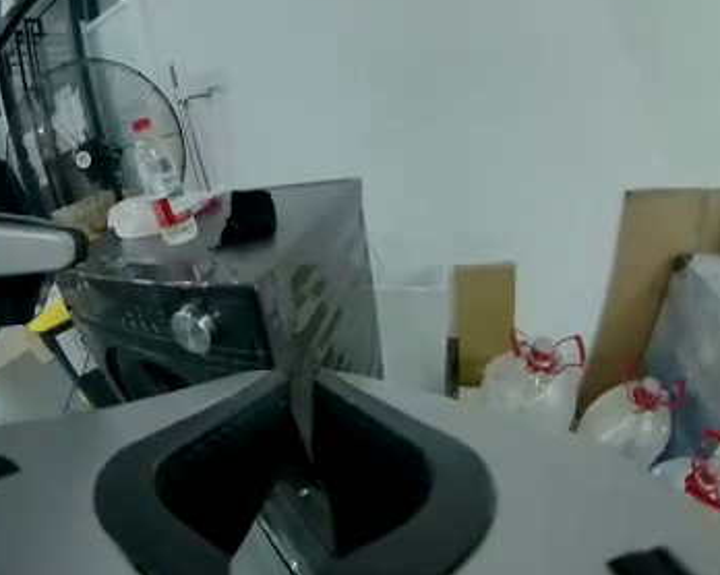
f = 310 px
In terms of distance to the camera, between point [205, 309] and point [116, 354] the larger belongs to point [116, 354].
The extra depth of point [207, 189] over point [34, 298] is 957 millimetres.
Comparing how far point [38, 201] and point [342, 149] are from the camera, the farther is point [38, 201].
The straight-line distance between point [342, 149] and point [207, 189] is 589 millimetres.
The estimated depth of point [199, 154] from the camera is 1044 millimetres.
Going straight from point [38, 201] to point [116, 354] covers 3290 millimetres.
